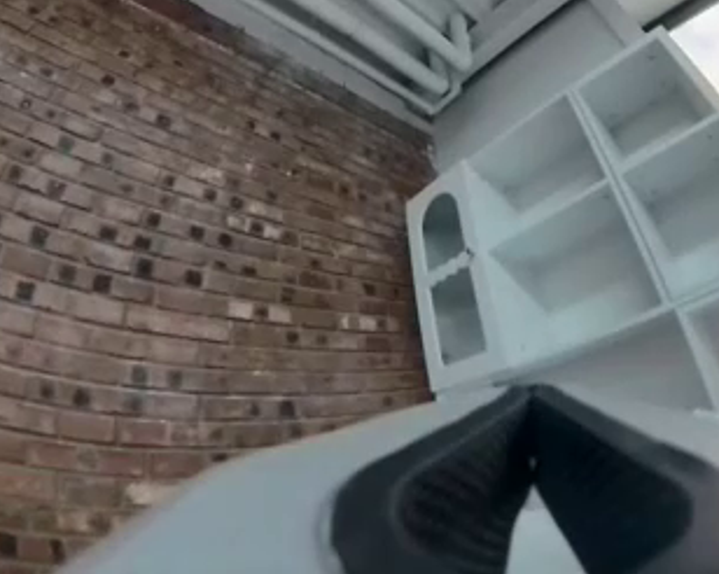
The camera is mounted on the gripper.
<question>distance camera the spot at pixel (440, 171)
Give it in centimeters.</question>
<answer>158.2 cm.</answer>
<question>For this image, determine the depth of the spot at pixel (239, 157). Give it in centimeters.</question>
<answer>106.1 cm.</answer>
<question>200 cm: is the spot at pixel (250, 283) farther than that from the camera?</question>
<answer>No.</answer>
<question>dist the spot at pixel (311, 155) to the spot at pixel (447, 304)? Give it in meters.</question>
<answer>0.682 m.</answer>
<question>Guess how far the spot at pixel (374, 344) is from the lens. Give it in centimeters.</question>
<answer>110.1 cm.</answer>
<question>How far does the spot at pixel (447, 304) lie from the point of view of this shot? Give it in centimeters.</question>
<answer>100.4 cm.</answer>
